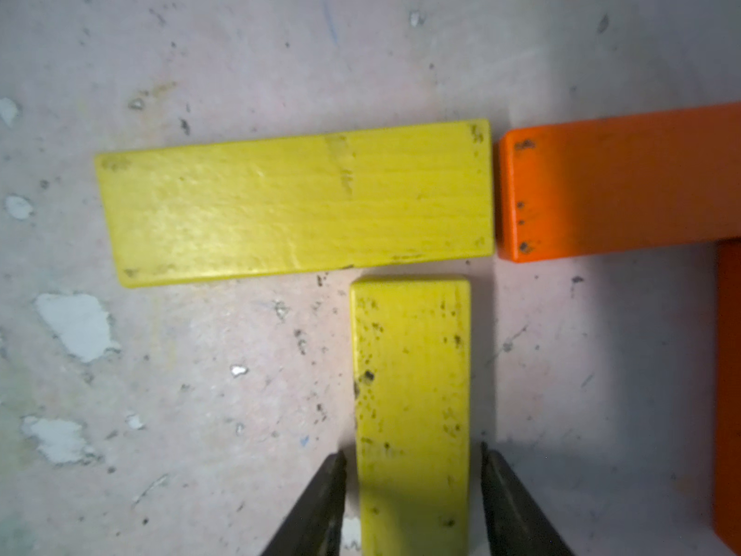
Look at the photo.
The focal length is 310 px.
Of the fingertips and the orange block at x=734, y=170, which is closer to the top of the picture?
the orange block at x=734, y=170
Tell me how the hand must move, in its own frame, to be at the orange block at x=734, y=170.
7.6 cm to the right, 7.8 cm up, 1.4 cm forward
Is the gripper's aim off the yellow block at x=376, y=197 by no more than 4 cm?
nope
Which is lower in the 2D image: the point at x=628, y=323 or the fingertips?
the fingertips
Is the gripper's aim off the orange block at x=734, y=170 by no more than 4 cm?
nope
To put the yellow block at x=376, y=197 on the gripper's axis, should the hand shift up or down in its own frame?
up
